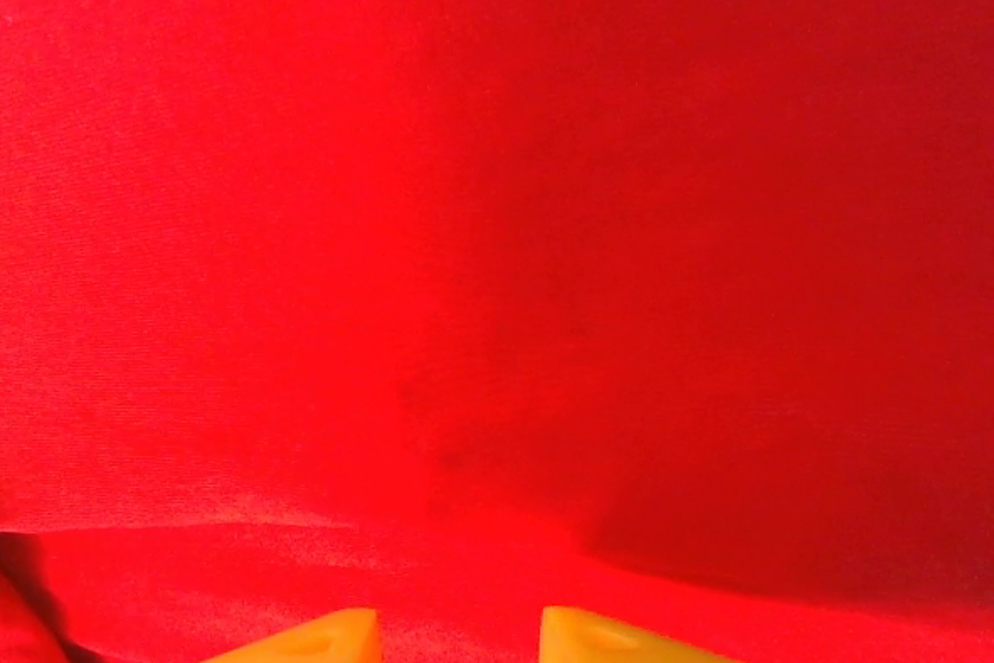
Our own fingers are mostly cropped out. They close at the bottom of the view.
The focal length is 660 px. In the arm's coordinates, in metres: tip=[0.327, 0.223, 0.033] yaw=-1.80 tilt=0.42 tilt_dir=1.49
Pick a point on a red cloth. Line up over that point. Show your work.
Red cloth: at (453, 310)
Spot straight below the gripper: (504, 554)
Gap right in the picture ≈ -0.008 m
Gap up in the picture ≈ 0.042 m
Picture right, in the arm's axes = (cos(yaw), sin(yaw)) = (cos(-1.80), sin(-1.80)) = (-0.227, -0.974)
Picture up, in the arm's axes = (-sin(yaw), cos(yaw)) = (0.974, -0.227)
Move = gap right × picture right + gap up × picture up = -0.008 × (-0.227, -0.974) + 0.042 × (0.974, -0.227) = (0.043, -0.002) m
Goal = tip + move = (0.327, 0.223) + (0.043, -0.002) = (0.370, 0.221) m
Distance to move = √(0.043² + (-0.002)²) = 0.043 m
Lined up before the move (within 0.02 m)? 0.043 ≥ 0.02, so no
